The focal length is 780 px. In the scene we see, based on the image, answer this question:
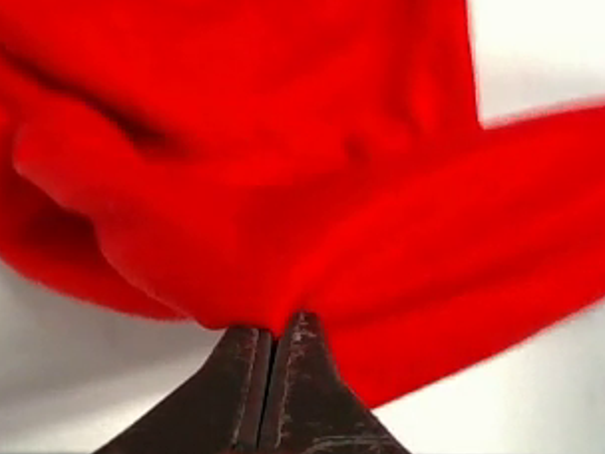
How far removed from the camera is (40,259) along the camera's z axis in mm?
270

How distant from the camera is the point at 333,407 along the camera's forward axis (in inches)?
3.74

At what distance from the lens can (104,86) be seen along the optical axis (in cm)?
27.6

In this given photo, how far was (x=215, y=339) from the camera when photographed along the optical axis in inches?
13.04

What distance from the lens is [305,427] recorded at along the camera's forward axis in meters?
0.088

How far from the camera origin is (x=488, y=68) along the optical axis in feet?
1.357

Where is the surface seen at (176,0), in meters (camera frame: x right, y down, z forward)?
(-0.048, -0.085, 0.297)

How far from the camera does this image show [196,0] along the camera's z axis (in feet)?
0.990

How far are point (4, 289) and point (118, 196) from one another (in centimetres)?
10.0

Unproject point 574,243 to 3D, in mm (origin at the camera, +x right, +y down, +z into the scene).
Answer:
(78, 5, 223)

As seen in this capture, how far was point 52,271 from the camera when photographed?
27.0 cm

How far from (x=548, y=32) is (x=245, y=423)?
39.9 cm

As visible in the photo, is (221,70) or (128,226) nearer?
(128,226)

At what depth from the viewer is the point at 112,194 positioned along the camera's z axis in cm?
21.0

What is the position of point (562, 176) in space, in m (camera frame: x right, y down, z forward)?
(0.075, -0.015, 0.224)

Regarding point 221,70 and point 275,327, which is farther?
point 221,70

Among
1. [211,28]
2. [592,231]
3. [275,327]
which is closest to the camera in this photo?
[275,327]

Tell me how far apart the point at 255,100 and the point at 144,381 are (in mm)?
121

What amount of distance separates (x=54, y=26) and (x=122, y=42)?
0.025m

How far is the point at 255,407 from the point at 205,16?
0.235 meters

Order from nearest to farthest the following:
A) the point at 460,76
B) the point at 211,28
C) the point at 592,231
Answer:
the point at 592,231 < the point at 211,28 < the point at 460,76

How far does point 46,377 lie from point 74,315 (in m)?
0.025

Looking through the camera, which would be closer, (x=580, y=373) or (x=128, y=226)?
(x=128, y=226)
